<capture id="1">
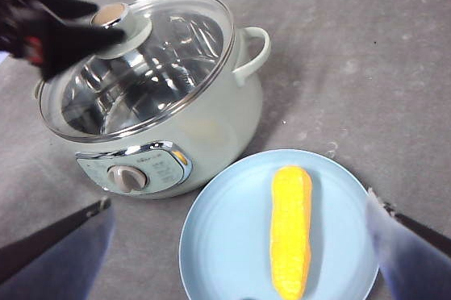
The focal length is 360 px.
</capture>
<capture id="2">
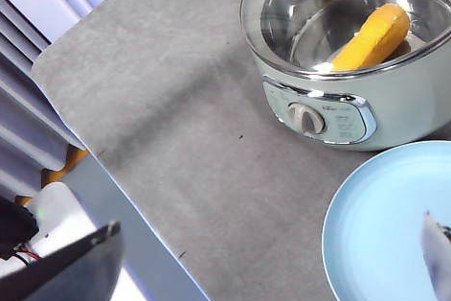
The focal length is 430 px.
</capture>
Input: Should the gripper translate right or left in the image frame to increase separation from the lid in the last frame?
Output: Left
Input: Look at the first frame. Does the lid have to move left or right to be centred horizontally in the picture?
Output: Right
